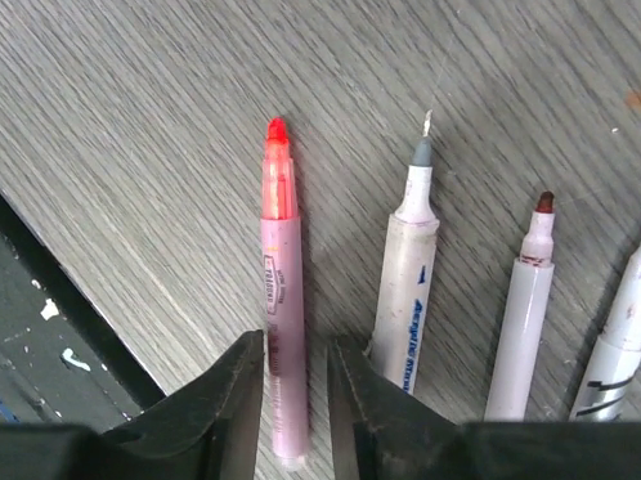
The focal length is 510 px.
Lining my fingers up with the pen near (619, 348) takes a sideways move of 76 mm to the right.
